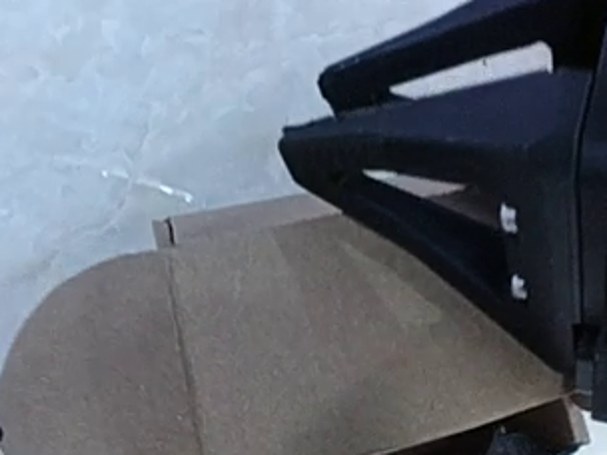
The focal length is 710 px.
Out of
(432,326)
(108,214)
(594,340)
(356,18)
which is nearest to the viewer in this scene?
(594,340)

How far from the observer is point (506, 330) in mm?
139

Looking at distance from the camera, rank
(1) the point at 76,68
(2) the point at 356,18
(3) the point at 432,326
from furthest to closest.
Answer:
(2) the point at 356,18 → (1) the point at 76,68 → (3) the point at 432,326

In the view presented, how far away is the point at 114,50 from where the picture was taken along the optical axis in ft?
1.020

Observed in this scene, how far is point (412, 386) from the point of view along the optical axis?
13.7cm

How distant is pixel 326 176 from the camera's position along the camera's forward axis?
0.500 feet

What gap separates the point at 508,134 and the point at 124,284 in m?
0.084

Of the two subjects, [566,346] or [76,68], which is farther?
[76,68]

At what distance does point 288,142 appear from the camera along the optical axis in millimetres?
156

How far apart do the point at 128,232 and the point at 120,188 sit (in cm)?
2.0

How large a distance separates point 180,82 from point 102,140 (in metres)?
0.045

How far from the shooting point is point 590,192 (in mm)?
95

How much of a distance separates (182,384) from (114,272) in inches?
1.16

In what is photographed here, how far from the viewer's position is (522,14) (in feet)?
0.430

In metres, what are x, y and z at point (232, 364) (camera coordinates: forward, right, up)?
(0.138, -0.014, -0.027)

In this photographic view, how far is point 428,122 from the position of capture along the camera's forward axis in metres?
0.122

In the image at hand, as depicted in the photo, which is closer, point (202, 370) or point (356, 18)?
point (202, 370)

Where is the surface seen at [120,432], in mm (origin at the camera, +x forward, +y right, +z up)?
(128, -34, -39)

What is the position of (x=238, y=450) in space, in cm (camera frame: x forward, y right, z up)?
(12.9, -1.2, -4.2)

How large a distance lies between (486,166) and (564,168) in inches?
0.65

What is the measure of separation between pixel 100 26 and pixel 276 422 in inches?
9.60

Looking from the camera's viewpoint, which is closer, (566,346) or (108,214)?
(566,346)

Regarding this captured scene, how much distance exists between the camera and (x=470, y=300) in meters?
0.143
